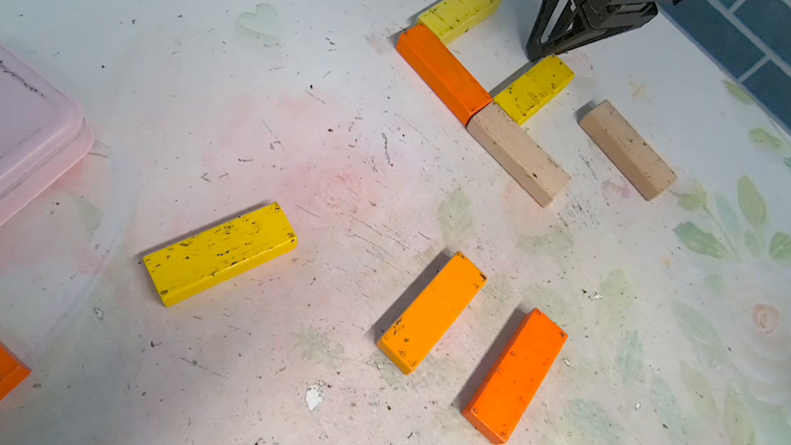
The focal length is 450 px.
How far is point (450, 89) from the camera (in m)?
0.358
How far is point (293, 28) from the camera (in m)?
0.364
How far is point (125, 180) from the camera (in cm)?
29.4
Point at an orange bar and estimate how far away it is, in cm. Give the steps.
Pixel: (419, 46)
Endpoints: (406, 31), (477, 111)
Size in the image = √((477 - 406)² + (111 - 31)²) = 107 px
Physical size ≈ 8.5 cm
Distance from the camera = focal length × physical size / size in the image = 450 × 8.5 / 107 = 35.7 cm
